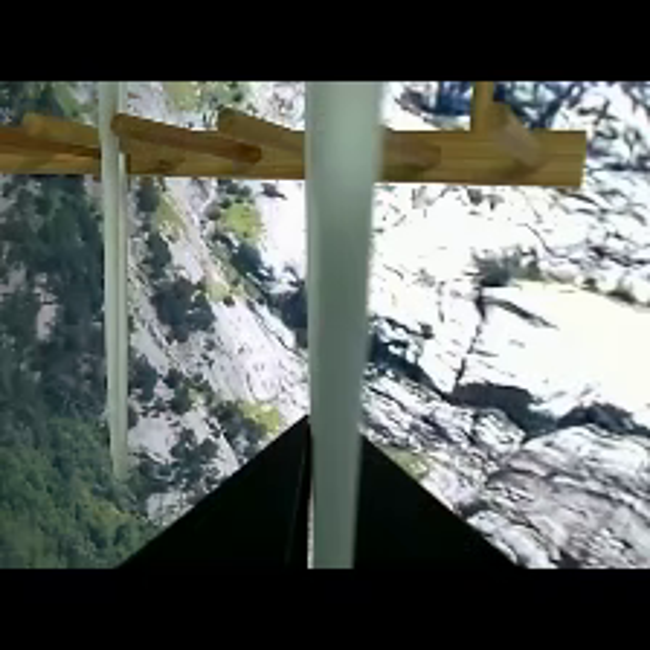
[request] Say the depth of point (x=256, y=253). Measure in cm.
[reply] That's 32.8 cm.
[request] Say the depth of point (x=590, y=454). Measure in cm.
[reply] That's 27.1 cm.
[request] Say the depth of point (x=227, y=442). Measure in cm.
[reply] That's 34.3 cm.
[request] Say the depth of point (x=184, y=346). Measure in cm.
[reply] That's 35.0 cm.
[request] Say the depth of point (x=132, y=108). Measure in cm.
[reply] That's 35.2 cm.
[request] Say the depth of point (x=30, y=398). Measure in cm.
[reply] That's 40.1 cm.
